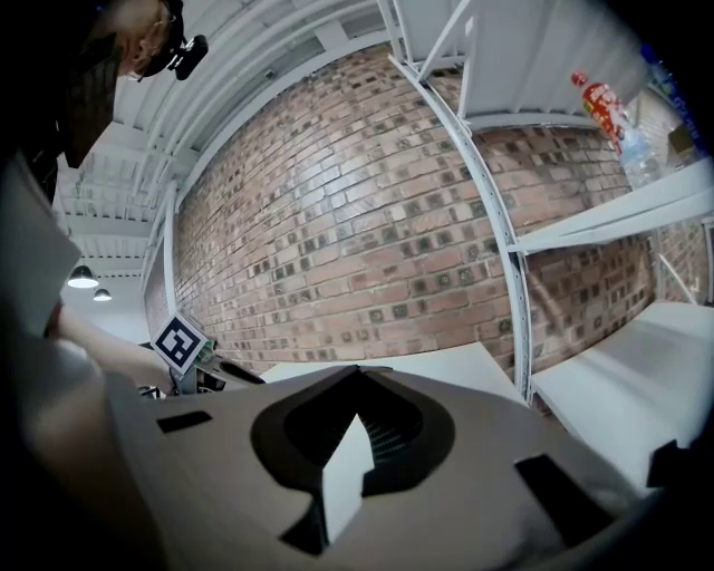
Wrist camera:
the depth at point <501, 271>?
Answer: 16.0 inches
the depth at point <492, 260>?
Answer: 16.3 inches
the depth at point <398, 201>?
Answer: 19.8 inches
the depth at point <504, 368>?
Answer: 16.0 inches
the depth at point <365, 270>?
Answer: 21.7 inches
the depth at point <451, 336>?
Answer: 18.3 inches
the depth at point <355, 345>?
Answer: 22.7 inches
